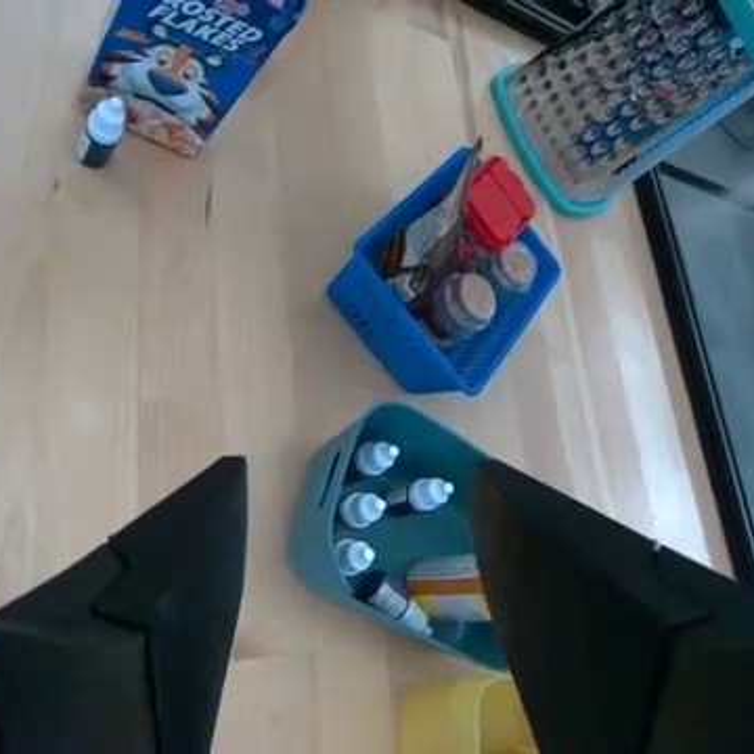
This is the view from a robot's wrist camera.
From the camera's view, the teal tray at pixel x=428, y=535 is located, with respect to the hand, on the right.
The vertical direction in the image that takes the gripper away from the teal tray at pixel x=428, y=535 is up.
